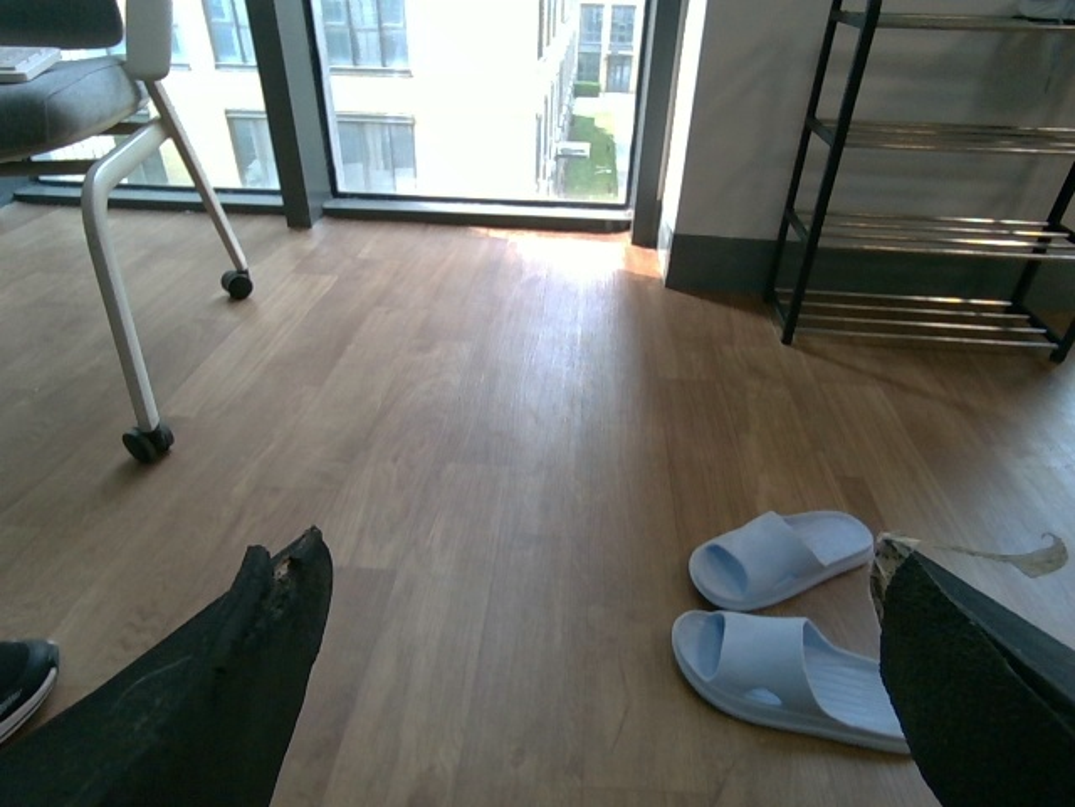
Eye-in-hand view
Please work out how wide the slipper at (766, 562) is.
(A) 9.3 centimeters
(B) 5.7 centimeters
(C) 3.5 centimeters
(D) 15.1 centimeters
(A) 9.3 centimeters
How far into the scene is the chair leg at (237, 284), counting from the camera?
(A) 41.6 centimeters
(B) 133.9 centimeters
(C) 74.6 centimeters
(B) 133.9 centimeters
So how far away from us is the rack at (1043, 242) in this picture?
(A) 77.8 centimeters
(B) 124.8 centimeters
(B) 124.8 centimeters
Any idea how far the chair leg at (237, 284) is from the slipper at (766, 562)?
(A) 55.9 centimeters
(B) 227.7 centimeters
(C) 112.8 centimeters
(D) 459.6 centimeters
(C) 112.8 centimeters
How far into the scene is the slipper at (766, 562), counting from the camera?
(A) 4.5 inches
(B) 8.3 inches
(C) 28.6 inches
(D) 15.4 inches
(C) 28.6 inches
